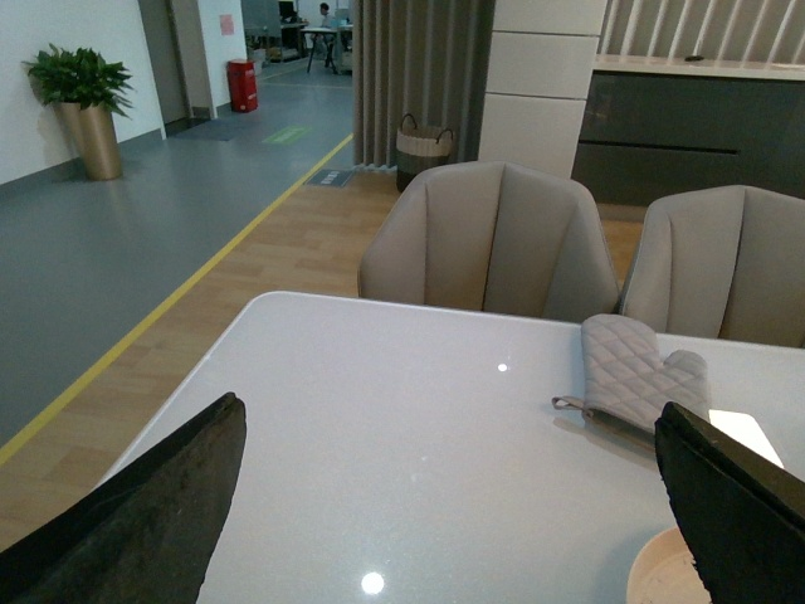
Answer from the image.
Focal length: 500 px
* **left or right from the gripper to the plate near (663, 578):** Right
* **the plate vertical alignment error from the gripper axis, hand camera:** 13.4 inches down
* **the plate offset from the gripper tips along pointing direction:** 6.8 inches
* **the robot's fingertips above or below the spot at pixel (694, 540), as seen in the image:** Above
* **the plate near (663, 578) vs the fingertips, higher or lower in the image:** Lower
